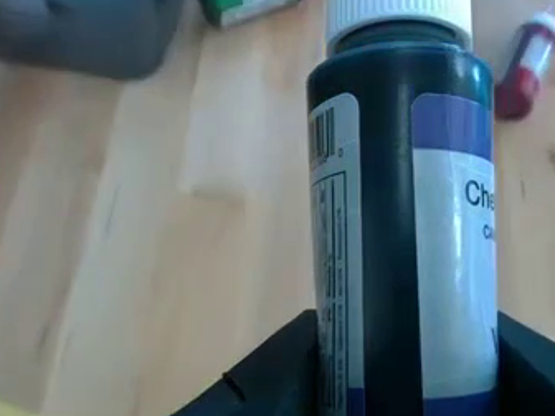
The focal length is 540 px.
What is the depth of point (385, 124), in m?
0.08
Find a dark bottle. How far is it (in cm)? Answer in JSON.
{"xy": [400, 89], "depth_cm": 8.1}
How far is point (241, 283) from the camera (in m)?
0.31
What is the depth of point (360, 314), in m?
0.08
